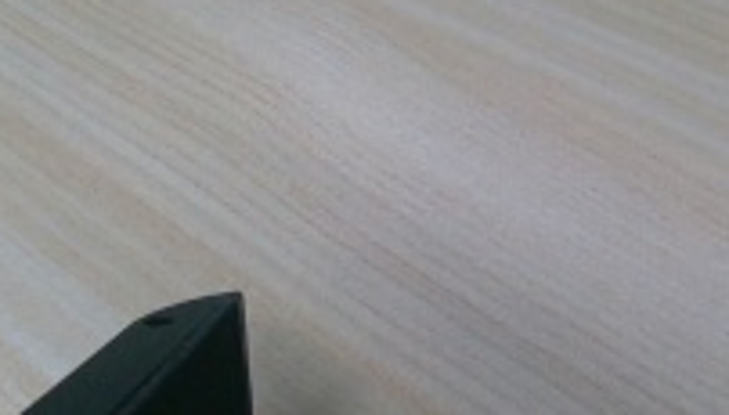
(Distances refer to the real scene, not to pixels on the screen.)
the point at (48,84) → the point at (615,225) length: 10.2 centimetres
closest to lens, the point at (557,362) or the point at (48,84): The point at (557,362)
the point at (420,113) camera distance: 13.8 centimetres
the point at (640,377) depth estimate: 10.8 centimetres
